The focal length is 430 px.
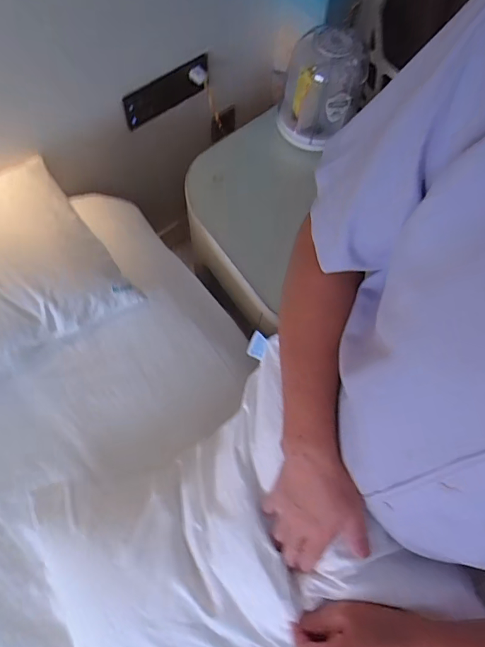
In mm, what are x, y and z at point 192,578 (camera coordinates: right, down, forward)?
(-72, 366, 583)

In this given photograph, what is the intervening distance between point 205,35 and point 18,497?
1229 mm

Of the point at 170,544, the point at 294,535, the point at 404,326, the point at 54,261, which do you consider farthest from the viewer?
the point at 54,261

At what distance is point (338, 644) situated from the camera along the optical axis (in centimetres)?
43.1

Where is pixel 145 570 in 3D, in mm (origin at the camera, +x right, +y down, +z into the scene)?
(-144, 368, 603)

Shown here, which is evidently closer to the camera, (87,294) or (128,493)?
(128,493)

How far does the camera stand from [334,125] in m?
1.098

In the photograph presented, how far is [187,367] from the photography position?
3.127 ft

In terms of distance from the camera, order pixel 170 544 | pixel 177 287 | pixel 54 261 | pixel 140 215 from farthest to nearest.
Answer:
pixel 140 215, pixel 177 287, pixel 54 261, pixel 170 544

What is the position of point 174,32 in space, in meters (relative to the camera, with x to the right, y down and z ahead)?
(-0.175, -0.730, 1.158)

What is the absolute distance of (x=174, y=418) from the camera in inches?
36.63

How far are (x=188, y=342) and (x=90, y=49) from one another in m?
0.718

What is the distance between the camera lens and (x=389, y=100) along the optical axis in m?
0.352

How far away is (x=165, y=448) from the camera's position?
902 millimetres

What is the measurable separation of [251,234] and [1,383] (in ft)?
2.190

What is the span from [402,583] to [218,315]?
2.215ft

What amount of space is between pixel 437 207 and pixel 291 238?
871mm

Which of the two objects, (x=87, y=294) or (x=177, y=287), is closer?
(x=87, y=294)

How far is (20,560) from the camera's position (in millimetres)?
775

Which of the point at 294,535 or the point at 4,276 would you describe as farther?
the point at 4,276

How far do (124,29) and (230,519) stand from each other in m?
1.097

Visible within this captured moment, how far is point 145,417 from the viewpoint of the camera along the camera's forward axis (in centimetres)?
91.8

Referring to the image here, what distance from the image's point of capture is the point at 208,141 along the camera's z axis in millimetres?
1413
